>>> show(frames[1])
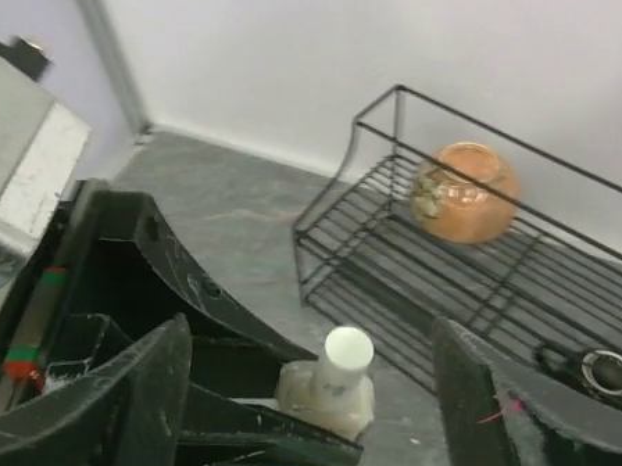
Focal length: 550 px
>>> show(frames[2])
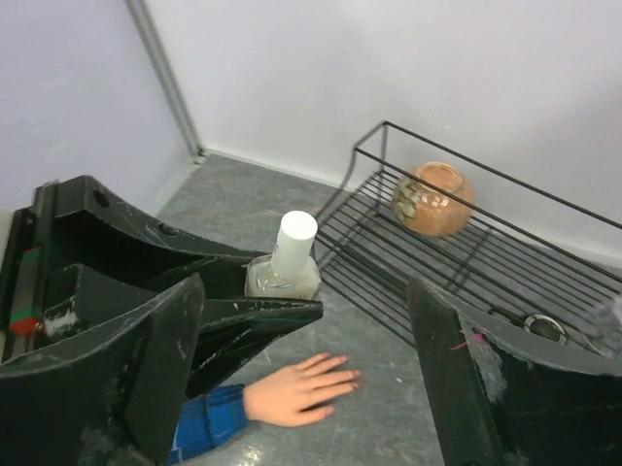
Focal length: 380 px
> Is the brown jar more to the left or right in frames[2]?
Right.
